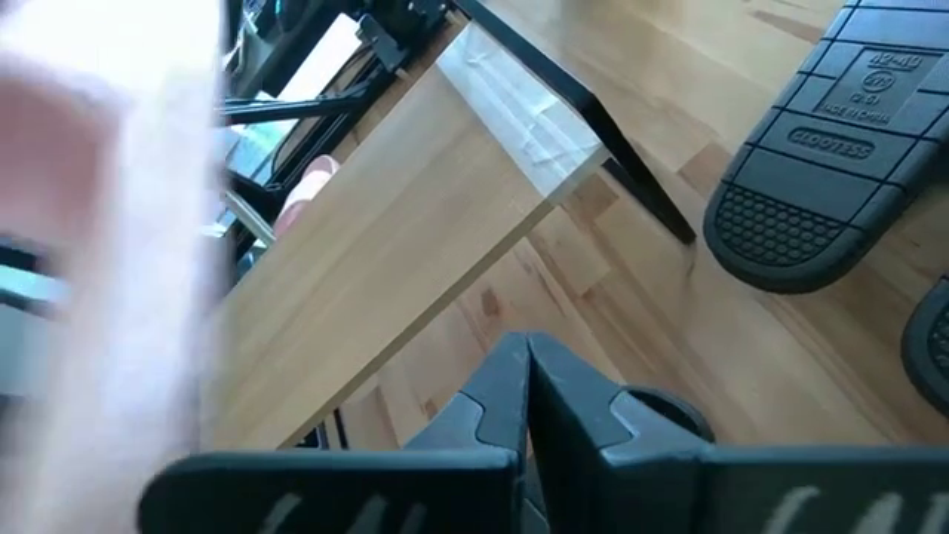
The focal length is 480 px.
Input: how far to the black slide located at [838, 160] from the fingertips
Tell me briefly.
Output: Distance is 24.0 cm.
